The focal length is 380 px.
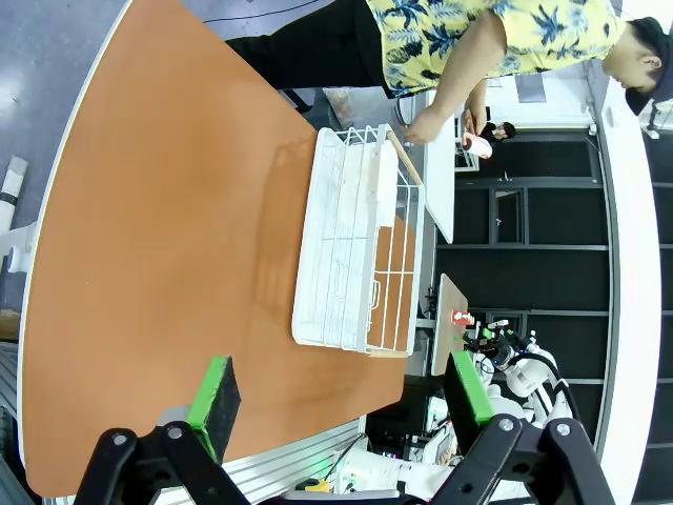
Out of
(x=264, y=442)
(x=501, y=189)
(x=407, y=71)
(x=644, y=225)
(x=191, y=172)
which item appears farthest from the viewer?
(x=501, y=189)

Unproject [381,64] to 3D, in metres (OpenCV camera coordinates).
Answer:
(0.109, -0.469, 0.841)

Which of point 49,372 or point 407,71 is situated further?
point 407,71

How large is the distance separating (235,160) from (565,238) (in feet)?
12.915

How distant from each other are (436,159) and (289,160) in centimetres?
104.4

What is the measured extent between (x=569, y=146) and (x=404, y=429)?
11.917 feet

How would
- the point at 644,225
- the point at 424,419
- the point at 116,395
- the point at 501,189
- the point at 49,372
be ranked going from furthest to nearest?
the point at 501,189
the point at 644,225
the point at 424,419
the point at 116,395
the point at 49,372

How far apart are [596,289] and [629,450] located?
167.3 cm

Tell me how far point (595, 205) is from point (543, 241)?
2.392 ft

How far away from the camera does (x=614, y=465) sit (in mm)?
2501

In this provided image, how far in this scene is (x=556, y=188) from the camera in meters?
3.656

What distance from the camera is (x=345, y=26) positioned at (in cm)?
82.1

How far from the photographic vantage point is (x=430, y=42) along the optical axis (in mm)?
771

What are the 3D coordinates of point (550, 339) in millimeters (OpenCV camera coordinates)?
(2181, 826, 3405)

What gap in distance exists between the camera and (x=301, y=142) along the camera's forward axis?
0.670m

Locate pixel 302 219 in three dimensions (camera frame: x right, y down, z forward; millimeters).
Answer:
(-61, -69, 677)

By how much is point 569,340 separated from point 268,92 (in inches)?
150.80

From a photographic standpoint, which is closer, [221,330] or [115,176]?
[115,176]

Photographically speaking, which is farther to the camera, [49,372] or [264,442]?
[264,442]

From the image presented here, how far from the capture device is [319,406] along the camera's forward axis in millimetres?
730

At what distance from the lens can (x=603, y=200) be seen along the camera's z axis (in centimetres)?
333.3

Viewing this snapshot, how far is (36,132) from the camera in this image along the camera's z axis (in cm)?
90.8

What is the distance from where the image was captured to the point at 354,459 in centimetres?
103.9
